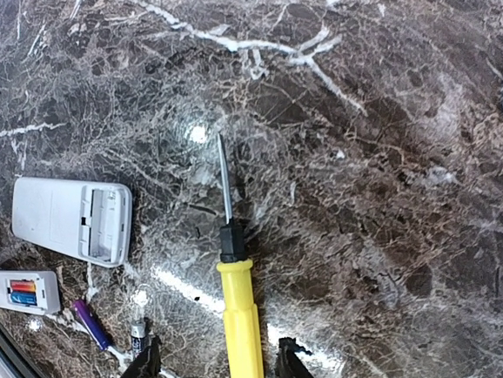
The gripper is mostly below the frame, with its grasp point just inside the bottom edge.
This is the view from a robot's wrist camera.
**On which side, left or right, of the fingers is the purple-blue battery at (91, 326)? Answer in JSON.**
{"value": "left"}

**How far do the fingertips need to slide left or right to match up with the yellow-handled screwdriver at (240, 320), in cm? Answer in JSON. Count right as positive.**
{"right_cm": 1.2}

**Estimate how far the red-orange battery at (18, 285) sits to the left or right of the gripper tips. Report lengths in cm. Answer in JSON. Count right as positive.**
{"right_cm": -17.2}

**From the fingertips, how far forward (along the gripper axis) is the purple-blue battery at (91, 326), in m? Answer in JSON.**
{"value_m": 0.078}

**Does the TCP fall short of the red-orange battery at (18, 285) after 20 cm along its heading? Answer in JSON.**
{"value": false}

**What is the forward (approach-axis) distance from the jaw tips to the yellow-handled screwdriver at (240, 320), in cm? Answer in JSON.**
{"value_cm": 4.5}

